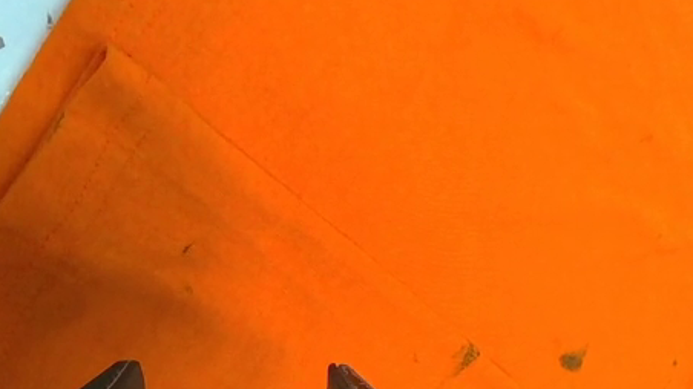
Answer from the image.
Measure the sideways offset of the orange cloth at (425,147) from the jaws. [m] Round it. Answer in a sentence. The side offset from the fingertips to the orange cloth at (425,147) works out to 0.07 meters right.
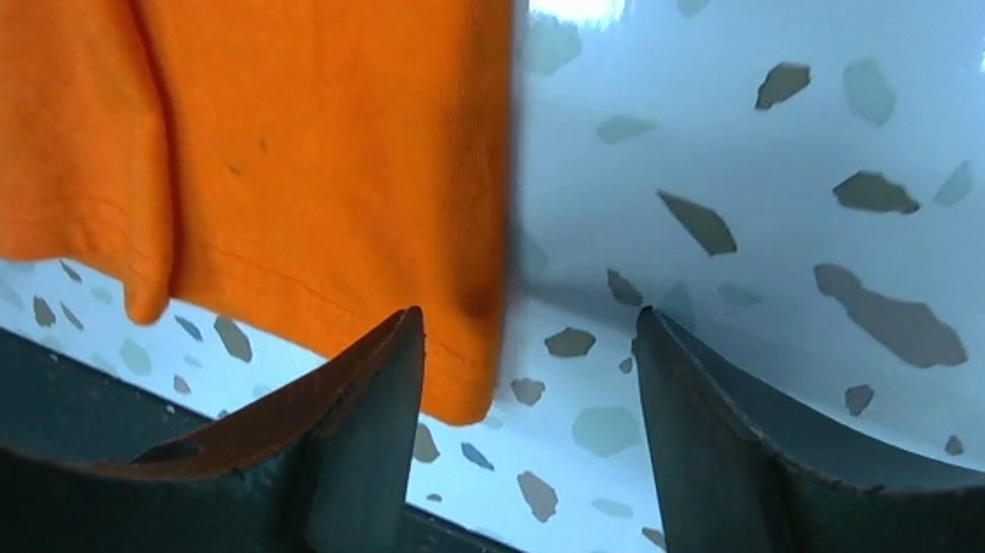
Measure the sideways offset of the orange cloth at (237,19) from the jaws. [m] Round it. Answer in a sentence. The side offset from the fingertips to the orange cloth at (237,19) works out to 0.06 meters left.
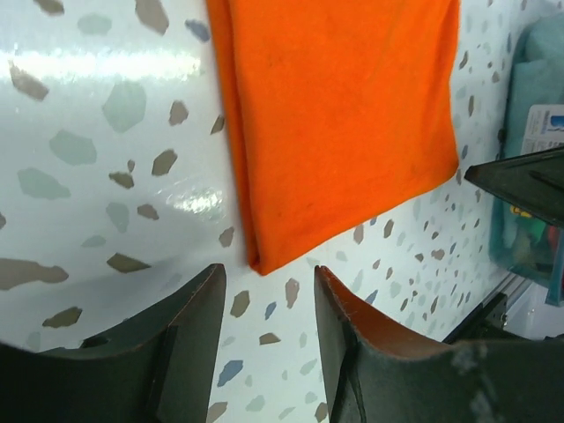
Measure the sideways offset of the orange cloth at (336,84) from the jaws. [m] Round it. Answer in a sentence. The side offset from the fingertips to the orange cloth at (336,84) works out to 0.04 meters right.
